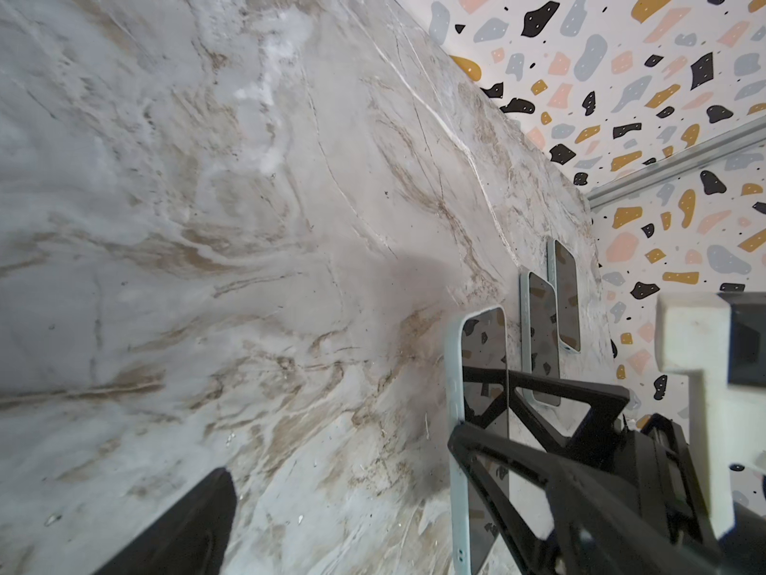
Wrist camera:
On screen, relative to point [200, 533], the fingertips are higher.
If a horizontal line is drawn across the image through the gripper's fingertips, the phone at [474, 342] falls above it.
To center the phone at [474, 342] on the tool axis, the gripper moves 2.1 inches right and 0.9 inches down.
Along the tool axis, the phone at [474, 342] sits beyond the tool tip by 4.2 inches.
